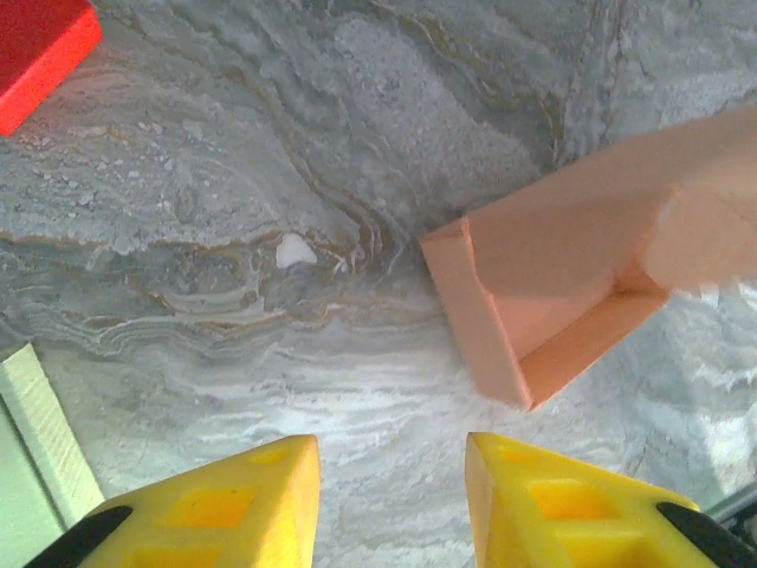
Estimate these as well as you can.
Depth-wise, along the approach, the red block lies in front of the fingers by 4.9 inches.
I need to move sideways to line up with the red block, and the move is 5.0 inches left.
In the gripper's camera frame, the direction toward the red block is up.
